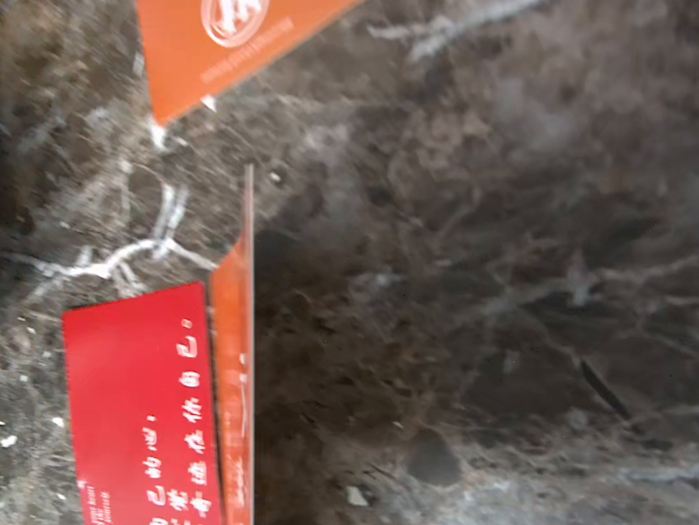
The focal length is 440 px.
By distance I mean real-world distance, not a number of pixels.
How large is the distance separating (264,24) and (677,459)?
18.1 cm

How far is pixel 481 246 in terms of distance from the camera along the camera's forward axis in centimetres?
14.7

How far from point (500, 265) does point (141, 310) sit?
15.0 cm

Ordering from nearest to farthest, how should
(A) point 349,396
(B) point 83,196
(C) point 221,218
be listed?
(A) point 349,396, (C) point 221,218, (B) point 83,196

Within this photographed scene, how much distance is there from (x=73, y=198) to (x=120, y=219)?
4.0 centimetres

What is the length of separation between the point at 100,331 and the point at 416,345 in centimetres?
15.6

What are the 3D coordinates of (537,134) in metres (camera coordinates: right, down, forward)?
(0.049, -0.032, 0.145)

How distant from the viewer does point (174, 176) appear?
192mm

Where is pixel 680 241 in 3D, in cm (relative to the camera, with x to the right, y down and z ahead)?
(7.7, -0.4, 13.2)

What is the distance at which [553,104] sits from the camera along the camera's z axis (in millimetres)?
144

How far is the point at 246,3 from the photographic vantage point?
0.597 ft

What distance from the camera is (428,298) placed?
0.496 ft

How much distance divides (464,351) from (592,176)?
54mm

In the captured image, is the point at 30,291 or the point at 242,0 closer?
the point at 242,0

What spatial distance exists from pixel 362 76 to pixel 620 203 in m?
0.08

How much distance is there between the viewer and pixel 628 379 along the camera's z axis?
0.436 ft

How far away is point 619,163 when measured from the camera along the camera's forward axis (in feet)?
0.45

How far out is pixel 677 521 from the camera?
0.415 ft

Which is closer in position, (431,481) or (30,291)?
(431,481)

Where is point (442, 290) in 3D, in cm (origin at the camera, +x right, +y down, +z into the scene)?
(2.7, 0.9, 15.0)

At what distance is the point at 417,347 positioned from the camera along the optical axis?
0.496 feet

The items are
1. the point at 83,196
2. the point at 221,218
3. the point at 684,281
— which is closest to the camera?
the point at 684,281

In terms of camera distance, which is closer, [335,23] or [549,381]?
[549,381]
